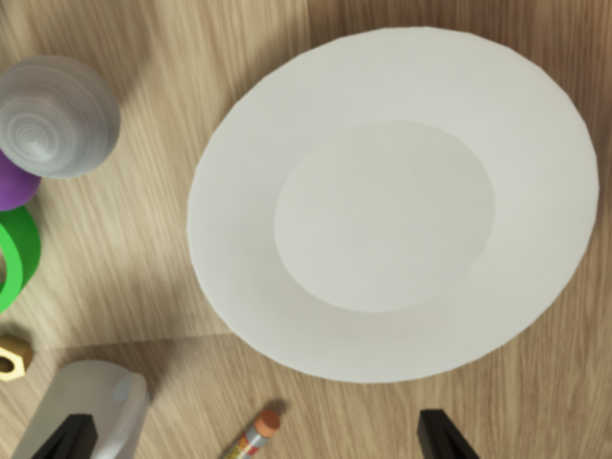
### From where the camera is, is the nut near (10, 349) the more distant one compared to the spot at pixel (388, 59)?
yes

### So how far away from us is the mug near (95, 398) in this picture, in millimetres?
306 millimetres

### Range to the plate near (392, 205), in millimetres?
274 millimetres

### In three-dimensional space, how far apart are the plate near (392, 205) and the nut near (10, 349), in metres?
0.252 metres

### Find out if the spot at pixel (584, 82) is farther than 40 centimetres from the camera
no

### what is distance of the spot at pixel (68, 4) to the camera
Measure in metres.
0.221 metres

